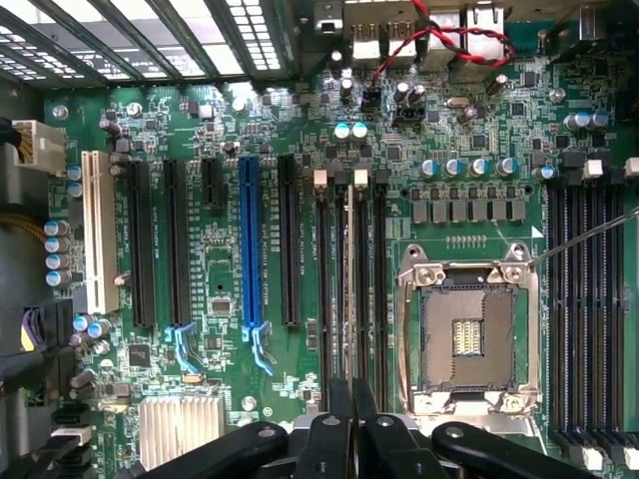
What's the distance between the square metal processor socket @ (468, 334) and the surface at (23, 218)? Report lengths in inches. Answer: Roughly 9.8 inches.
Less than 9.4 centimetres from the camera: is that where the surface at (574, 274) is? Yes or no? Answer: No
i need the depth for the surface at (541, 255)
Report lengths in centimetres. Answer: It's roughly 19.6 centimetres from the lens.
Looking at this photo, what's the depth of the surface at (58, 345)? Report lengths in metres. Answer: About 0.206 metres.
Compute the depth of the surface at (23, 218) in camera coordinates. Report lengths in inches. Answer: Roughly 8.2 inches.
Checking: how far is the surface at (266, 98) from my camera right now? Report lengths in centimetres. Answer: 21.4 centimetres or so.
